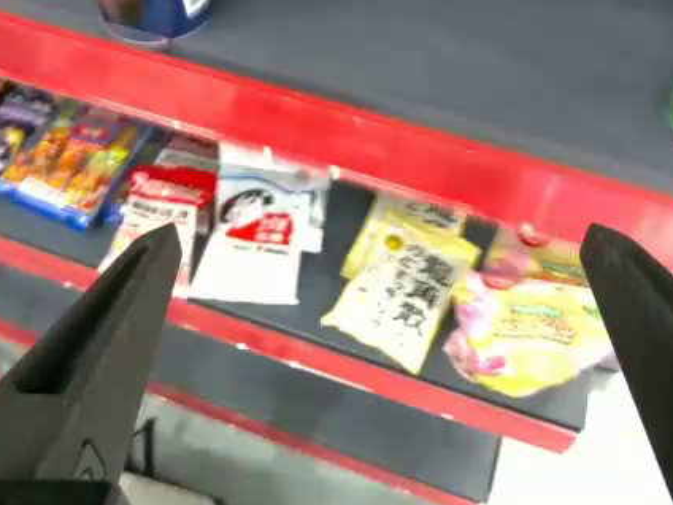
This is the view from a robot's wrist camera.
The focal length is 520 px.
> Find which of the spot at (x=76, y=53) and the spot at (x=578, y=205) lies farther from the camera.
The spot at (x=76, y=53).
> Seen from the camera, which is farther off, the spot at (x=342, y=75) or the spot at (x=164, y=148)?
The spot at (x=164, y=148).
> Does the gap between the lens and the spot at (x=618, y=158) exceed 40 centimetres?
No.
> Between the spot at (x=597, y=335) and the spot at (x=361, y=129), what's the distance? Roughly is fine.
Approximately 37 centimetres.
